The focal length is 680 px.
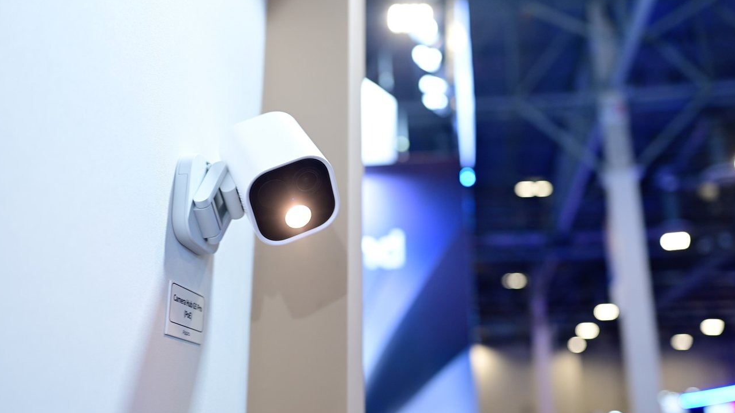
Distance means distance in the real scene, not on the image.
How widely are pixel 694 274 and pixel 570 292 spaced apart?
318 centimetres

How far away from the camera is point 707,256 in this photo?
13.4 meters

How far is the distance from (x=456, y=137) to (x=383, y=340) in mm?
4877

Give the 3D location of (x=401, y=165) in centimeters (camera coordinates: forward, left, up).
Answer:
(406, -21, 24)

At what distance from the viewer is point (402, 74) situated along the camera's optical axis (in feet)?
27.5

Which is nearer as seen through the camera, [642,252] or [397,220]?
[397,220]

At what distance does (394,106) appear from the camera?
17.4ft

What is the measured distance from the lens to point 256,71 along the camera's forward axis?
1.74 meters

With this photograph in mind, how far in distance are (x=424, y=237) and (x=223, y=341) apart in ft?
8.54

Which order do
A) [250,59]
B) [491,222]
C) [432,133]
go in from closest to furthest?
1. [250,59]
2. [432,133]
3. [491,222]

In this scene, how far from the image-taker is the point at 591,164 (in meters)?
8.00

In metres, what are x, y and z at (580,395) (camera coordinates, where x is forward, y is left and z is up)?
(18.28, -5.75, -5.11)

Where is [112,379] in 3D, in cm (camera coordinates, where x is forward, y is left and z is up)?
(97, 37, -25)

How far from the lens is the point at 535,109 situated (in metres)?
8.07

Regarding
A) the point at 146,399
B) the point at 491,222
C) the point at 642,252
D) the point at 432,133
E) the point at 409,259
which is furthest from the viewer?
the point at 491,222

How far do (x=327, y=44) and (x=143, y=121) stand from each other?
772mm

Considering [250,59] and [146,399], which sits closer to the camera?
[146,399]

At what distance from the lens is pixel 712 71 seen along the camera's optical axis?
754 centimetres

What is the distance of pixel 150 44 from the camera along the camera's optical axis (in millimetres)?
1150

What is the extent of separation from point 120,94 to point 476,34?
24.1 ft

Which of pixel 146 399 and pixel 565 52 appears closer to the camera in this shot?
pixel 146 399

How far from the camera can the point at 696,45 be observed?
8125 mm

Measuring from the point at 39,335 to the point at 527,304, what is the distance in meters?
18.1
